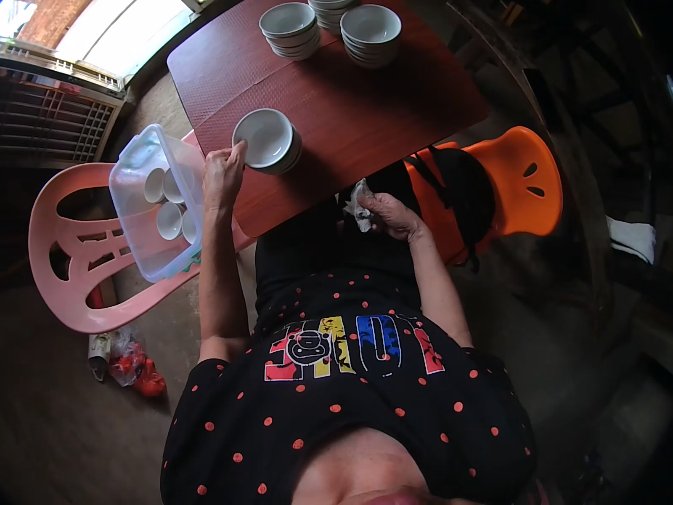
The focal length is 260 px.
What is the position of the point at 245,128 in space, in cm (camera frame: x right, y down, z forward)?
(-14.2, -19.9, 36.0)

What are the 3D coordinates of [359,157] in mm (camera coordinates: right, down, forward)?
(46, -177, 460)

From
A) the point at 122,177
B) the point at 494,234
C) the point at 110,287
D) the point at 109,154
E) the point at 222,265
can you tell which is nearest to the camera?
the point at 222,265

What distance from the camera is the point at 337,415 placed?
0.191 meters

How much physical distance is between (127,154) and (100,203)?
1018 mm

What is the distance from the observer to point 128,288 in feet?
3.589

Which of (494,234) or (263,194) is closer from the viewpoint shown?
(263,194)

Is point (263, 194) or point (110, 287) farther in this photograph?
point (110, 287)

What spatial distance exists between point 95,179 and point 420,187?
965 mm

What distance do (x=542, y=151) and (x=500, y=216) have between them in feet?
0.815

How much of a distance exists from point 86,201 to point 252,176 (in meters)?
1.479

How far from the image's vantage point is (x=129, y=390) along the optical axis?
101.7 centimetres

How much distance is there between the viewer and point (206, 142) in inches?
18.48

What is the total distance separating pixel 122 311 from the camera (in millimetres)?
427

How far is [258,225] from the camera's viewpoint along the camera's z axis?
19.59 inches

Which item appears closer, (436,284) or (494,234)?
(436,284)

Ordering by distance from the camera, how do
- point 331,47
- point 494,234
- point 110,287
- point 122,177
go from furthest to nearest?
point 110,287 > point 494,234 > point 122,177 > point 331,47

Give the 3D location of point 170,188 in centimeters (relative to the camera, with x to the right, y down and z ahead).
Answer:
(-40.9, -16.0, 53.2)

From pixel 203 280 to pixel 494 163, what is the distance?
748 mm

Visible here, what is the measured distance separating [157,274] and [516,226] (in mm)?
922

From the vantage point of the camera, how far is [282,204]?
49.1 centimetres

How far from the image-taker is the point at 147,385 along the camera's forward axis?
107.3 cm

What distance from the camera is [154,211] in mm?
552
